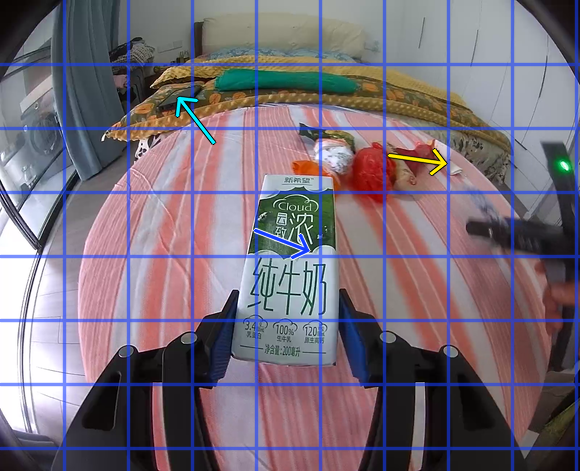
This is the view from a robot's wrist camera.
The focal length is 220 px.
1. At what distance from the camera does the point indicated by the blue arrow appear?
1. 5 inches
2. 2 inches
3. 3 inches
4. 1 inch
1. 5 inches
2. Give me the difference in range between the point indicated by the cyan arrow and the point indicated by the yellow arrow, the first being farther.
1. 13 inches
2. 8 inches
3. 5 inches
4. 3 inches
4. 3 inches
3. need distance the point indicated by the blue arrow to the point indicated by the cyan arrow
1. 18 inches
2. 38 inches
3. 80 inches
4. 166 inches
1. 18 inches
